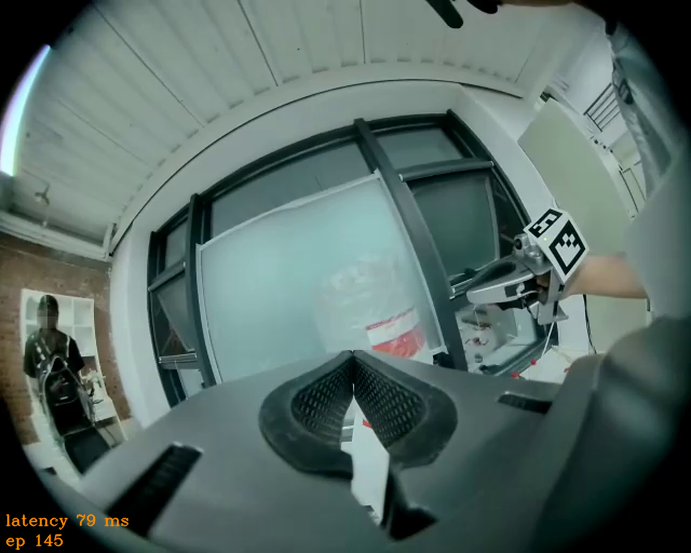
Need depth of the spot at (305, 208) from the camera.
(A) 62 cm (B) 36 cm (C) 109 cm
(C) 109 cm
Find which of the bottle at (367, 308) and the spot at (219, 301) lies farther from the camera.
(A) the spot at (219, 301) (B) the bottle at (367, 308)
(A) the spot at (219, 301)
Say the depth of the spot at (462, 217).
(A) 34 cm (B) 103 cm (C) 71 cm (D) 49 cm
(B) 103 cm
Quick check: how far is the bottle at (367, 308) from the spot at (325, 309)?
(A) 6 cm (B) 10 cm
(B) 10 cm
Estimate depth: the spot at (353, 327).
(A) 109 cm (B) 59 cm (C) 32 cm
(C) 32 cm
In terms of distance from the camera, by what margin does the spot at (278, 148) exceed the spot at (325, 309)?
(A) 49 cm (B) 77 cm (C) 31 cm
(B) 77 cm
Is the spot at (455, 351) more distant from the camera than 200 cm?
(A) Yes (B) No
(B) No
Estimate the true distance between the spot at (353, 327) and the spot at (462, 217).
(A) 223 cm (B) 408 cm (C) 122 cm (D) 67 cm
(C) 122 cm
